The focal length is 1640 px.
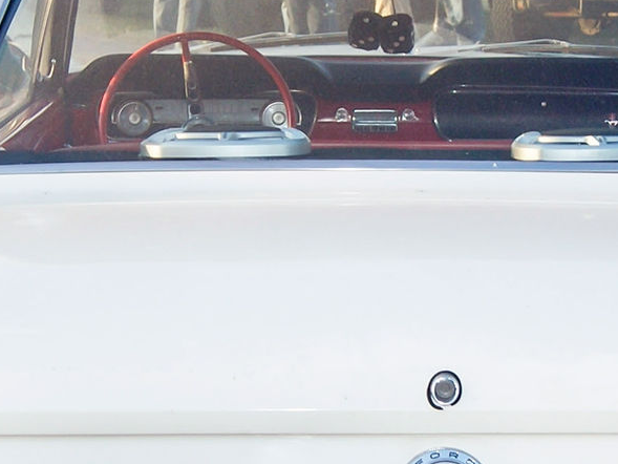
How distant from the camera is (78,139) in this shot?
345 cm

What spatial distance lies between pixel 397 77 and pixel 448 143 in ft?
1.59

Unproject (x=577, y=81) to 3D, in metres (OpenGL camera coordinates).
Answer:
(0.60, 0.33, -3.64)

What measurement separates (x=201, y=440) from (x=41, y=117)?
141 centimetres

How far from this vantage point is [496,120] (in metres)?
3.52

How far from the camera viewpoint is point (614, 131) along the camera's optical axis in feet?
10.6

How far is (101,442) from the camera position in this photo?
221cm

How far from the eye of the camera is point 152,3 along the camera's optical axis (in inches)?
143

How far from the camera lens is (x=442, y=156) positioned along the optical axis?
10.3ft

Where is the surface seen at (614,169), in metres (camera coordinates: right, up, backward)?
(0.56, 0.11, -2.98)

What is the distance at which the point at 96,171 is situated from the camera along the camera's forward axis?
3008 millimetres

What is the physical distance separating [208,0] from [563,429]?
1.64m

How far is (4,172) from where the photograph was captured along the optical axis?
119 inches

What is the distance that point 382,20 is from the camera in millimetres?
3875

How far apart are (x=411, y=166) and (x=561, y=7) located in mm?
870

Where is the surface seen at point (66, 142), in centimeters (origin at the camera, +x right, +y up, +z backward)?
(-49, 18, -342)
